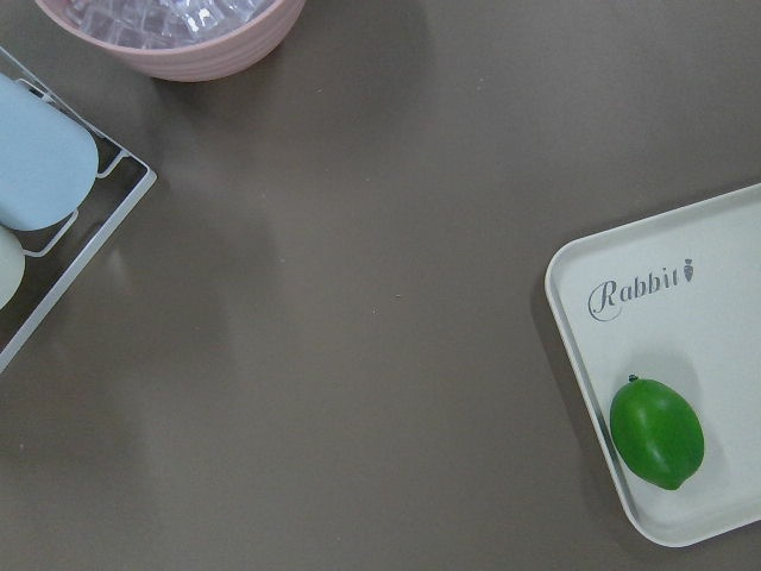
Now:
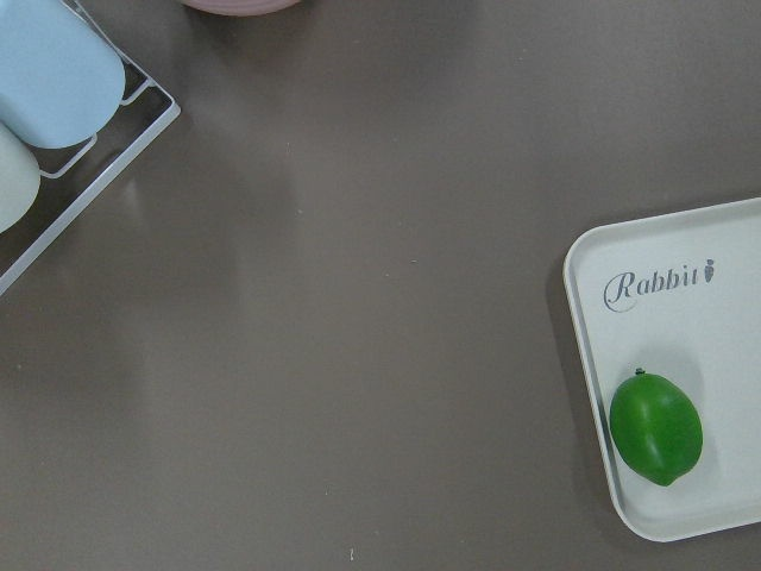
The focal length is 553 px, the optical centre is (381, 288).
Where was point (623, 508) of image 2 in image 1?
[636, 517]
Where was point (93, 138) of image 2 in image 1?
[74, 214]
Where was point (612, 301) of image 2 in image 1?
[598, 311]
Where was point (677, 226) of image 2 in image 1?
[651, 231]
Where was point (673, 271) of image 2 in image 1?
[653, 275]
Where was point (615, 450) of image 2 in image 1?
[619, 459]
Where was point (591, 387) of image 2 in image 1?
[587, 398]
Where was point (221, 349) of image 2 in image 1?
[219, 404]
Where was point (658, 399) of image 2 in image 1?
[654, 403]
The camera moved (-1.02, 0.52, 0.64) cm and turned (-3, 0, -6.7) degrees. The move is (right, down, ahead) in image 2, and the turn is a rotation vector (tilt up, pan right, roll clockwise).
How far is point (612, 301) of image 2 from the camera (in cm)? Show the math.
In image 1: (598, 311)
Lens distortion: small
Corrected for the turn = (598, 311) rotated by (3, 0, 6.7) degrees = (595, 307)
Disparity in x = 595 − 612 = -17 px
Pixels from centre = 595 − 381 = 214 px
Depth = (focal length × move right − pixels from centre × move ahead) / disparity = (553 × (-1.02) − 214 × 0.64) / (-17) = (-564.06 − 136.96) / (-17) = -701.02 / (-17) = 41.2 cm
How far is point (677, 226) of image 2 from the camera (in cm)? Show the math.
In image 1: (651, 231)
Lens distortion: small
Corrected for the turn = (651, 231) rotated by (3, 0, 6.7) degrees = (659, 234)
Disparity in x = 659 − 677 = -18 px
Pixels from centre = 659 − 381 = 278 px
Depth = (focal length × move right − pixels from centre × move ahead) / disparity = (553 × (-1.02) − 278 × 0.64) / (-18) = (-564.06 − 177.92) / (-18) = -741.98 / (-18) = 41.2 cm
